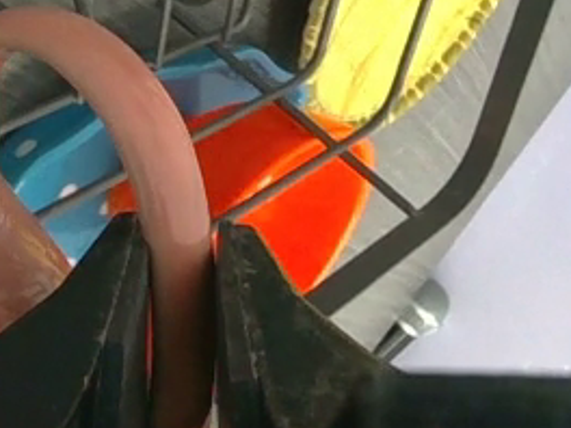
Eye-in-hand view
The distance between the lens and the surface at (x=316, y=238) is 37.3 centimeters.
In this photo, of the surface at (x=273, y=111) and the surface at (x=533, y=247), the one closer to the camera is the surface at (x=273, y=111).
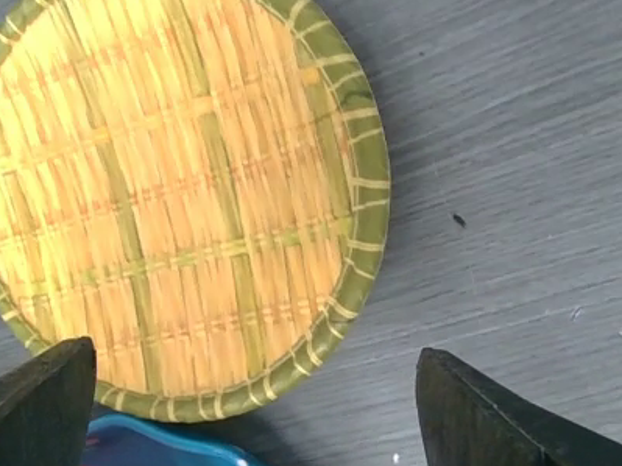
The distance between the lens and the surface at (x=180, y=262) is 26.4 centimeters.
